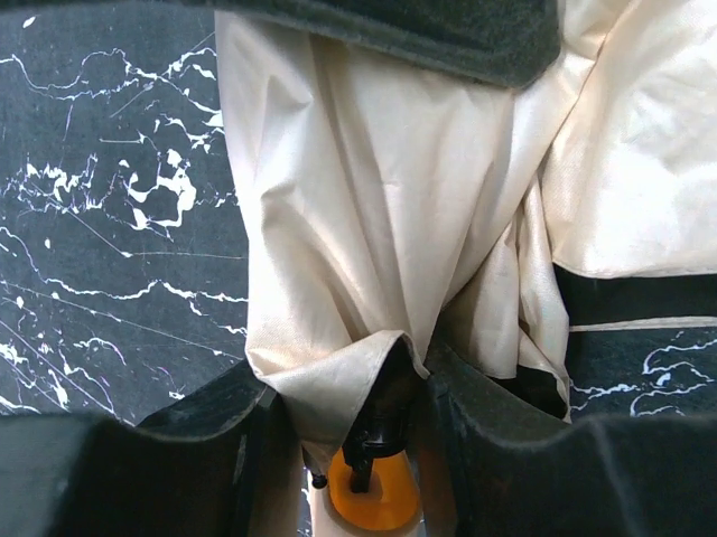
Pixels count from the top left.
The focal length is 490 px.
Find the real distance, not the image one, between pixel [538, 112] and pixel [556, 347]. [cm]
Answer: It comes to 5.9 cm.
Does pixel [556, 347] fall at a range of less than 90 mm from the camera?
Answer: No
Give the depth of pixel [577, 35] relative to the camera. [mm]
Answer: Maybe 109 mm.
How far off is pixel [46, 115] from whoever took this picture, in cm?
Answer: Pixel [46, 115] sits about 22.7 cm away.
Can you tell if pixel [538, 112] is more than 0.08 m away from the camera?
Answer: Yes
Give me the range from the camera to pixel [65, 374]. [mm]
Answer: Around 257 mm.
